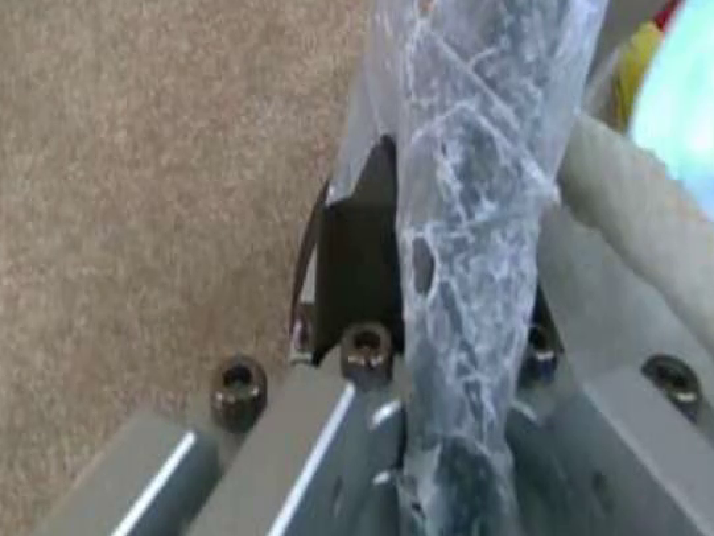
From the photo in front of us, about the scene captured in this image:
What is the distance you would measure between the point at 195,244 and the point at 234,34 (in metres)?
0.11

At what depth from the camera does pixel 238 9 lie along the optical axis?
1.329ft

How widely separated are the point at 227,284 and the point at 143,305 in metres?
0.05

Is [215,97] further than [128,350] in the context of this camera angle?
Yes

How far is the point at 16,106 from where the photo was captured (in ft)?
1.30

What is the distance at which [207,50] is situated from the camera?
0.40 metres

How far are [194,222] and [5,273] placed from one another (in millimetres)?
112

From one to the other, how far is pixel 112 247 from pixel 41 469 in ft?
0.32

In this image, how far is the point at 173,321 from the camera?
0.36 meters

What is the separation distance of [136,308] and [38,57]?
0.15 meters

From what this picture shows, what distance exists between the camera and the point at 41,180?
384mm

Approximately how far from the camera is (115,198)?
37.9 centimetres

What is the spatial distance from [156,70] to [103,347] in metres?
0.13

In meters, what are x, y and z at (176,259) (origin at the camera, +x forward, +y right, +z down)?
(0.369, -0.103, -0.004)

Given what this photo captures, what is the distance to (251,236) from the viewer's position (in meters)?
0.37

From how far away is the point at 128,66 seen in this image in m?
0.40

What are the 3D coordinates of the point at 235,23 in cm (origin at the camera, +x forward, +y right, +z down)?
(40.3, -7.7, -11.8)

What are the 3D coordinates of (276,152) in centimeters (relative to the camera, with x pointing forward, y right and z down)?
(38.1, -4.7, -5.2)

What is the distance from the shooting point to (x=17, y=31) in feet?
1.35
